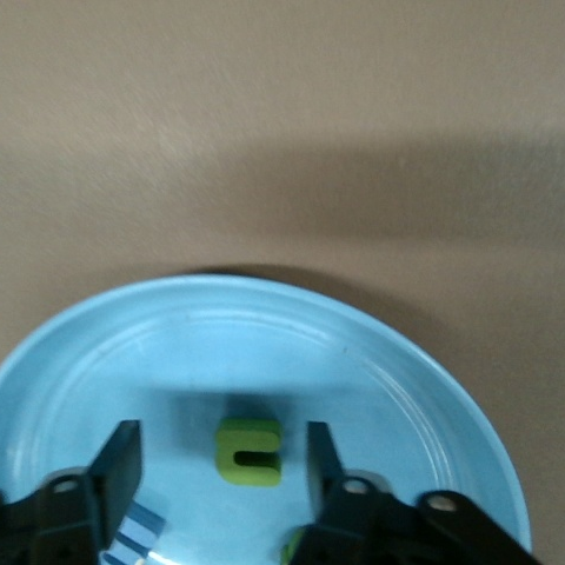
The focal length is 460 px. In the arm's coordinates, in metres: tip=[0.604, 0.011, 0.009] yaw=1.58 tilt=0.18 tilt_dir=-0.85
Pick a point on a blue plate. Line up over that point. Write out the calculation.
Blue plate: at (178, 353)
Going straight down, the gripper lands at: (222, 460)
Error right in the picture: about -0.016 m
Error up in the picture: about 0.038 m
Picture right, in the arm's axes = (cos(yaw), sin(yaw)) = (cos(1.58), sin(1.58)) = (-0.009, 1.000)
Picture up, in the arm's axes = (-sin(yaw), cos(yaw)) = (-1.000, -0.009)
Move = error right * picture right + error up * picture up = -0.016 * (-0.009, 1.000) + 0.038 * (-1.000, -0.009) = (-0.038, -0.016) m
Goal = tip + move = (0.604, 0.011) + (-0.038, -0.016) = (0.566, -0.005) m
Distance to move = sqrt((-0.038)^2 + (-0.016)^2) = 0.041 m
Lined up already (within 0.02 m)? 0.041 >= 0.02, so no
